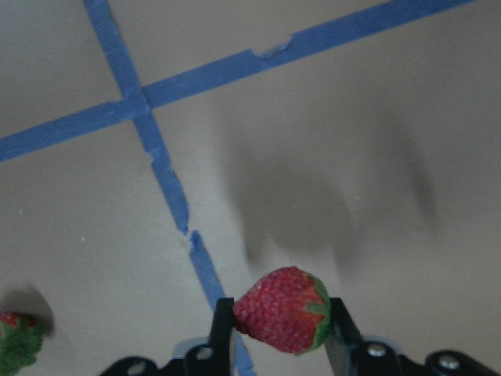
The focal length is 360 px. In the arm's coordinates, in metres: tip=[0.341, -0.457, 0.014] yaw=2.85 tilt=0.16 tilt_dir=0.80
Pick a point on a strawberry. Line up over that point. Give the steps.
Strawberry: at (284, 312)
Going straight down, the gripper lands at: (279, 320)
Offset right in the picture ≈ 0.003 m
Offset up in the picture ≈ 0.019 m
Picture right, in the arm's axes = (cos(yaw), sin(yaw)) = (cos(2.85), sin(2.85)) = (-0.958, 0.287)
Picture up, in the arm's axes = (-sin(yaw), cos(yaw)) = (-0.287, -0.958)
Move = offset right × picture right + offset up × picture up = 0.003 × (-0.958, 0.287) + 0.019 × (-0.287, -0.958) = (-0.008, -0.017) m
Target = tip + move = (0.341, -0.457) + (-0.008, -0.017) = (0.333, -0.474) m
Length of the move = √((-0.008)² + (-0.017)²) = 0.019 m
Lined up before moving (within 0.02 m)? 0.019 < 0.02, so yes
